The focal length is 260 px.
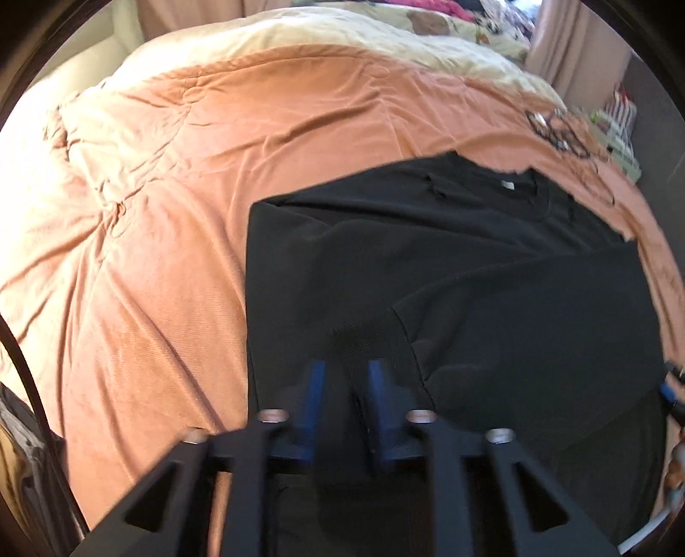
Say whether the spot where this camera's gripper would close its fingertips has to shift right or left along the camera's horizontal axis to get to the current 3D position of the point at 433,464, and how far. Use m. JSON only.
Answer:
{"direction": "right", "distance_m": 0.023}

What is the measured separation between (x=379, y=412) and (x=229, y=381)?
0.425 ft

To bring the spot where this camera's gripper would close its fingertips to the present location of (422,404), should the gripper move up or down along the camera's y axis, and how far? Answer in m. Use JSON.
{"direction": "down", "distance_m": 0.037}

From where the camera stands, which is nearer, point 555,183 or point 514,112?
point 555,183

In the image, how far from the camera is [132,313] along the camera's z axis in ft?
0.609

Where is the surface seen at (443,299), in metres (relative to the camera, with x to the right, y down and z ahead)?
(0.076, 0.003, 0.193)

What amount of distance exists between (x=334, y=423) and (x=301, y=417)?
3.54 inches

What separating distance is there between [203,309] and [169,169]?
0.804ft

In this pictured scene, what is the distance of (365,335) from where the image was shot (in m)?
0.181

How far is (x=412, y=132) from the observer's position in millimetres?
305

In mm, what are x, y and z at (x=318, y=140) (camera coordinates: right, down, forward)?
(-32, -199, 294)

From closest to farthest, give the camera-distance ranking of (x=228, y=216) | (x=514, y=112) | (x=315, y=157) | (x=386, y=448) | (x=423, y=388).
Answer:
(x=386, y=448)
(x=423, y=388)
(x=228, y=216)
(x=315, y=157)
(x=514, y=112)

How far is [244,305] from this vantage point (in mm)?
193

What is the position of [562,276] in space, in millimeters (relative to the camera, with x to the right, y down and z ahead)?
(231, -21, 207)

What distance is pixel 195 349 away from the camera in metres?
0.177

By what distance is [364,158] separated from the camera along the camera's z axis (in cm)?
27.7

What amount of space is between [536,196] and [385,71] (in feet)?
1.211

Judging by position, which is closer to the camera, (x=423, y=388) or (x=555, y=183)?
(x=423, y=388)

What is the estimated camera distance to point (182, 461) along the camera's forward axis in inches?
2.01

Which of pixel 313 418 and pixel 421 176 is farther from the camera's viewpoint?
pixel 421 176

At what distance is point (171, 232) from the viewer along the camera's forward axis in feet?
0.749

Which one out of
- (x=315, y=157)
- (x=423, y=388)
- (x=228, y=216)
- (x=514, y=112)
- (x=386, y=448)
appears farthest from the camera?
(x=514, y=112)

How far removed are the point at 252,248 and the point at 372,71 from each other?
17.35 inches

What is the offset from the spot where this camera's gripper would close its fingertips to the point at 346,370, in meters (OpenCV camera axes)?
(0.002, 0.015, 0.040)

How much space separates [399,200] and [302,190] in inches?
3.82

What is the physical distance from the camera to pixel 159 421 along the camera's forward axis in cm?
14.7

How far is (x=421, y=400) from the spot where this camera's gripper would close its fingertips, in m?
0.069
